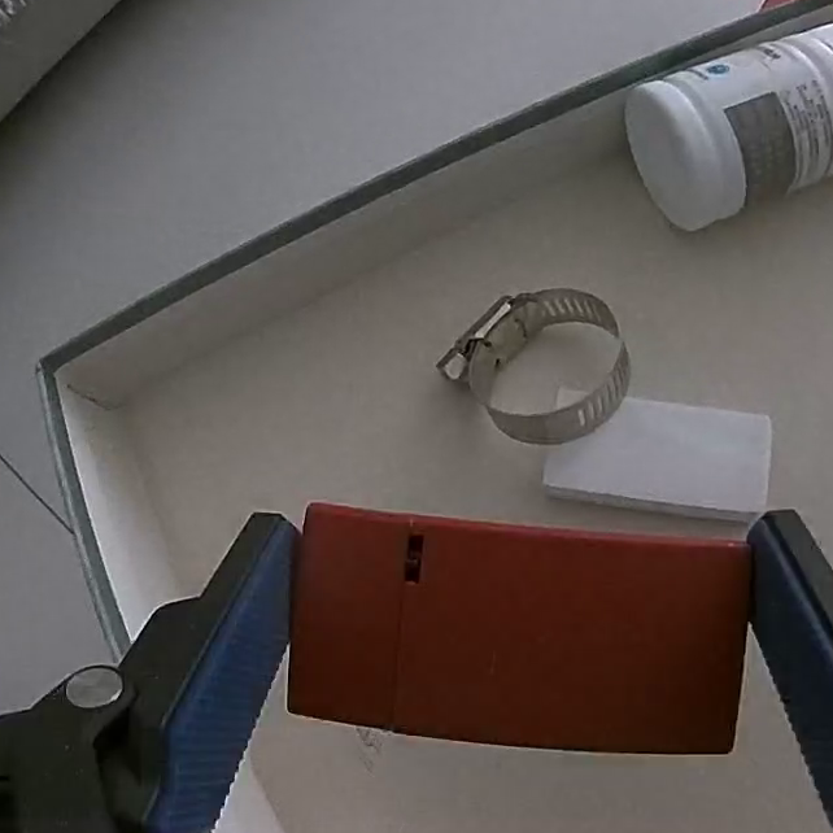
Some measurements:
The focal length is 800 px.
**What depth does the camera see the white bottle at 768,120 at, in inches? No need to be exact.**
approx. 7 inches

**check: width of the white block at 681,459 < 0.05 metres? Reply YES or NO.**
YES

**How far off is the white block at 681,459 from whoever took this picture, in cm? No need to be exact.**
approx. 17 centimetres

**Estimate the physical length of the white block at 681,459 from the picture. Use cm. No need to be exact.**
approx. 5 centimetres

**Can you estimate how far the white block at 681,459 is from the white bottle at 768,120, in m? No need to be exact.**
approx. 0.08 metres

